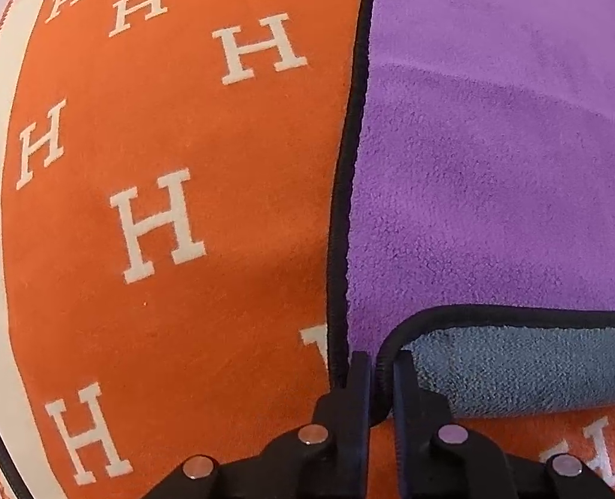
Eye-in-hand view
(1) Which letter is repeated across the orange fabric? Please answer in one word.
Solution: H
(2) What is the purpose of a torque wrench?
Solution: A torque wrench is used to tighten a fastener to a specified torque.
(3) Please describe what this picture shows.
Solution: A black gripper is positioned at the black-edged border of a purple cloth with a folded grey-blue section, which lies on orange fabric marked with pale letters.
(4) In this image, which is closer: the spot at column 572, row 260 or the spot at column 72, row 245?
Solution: spot at column 572, row 260
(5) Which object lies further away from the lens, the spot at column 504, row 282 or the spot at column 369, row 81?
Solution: spot at column 369, row 81
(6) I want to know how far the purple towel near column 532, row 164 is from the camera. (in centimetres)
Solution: 14.7
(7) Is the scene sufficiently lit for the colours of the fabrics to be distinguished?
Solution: Yes, the scene is lit well enough for the fabric colours to be clearly distinguished.
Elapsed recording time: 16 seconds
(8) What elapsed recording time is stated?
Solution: The stated elapsed recording time is 16 seconds.
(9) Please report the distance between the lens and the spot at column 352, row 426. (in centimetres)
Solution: 7.5
